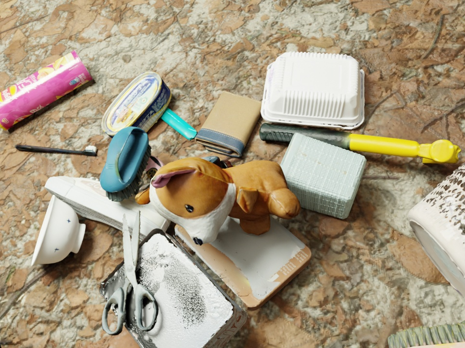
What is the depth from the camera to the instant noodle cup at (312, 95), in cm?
76.2
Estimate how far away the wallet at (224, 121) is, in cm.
79.2
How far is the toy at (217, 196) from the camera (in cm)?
59.2
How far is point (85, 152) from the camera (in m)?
0.86
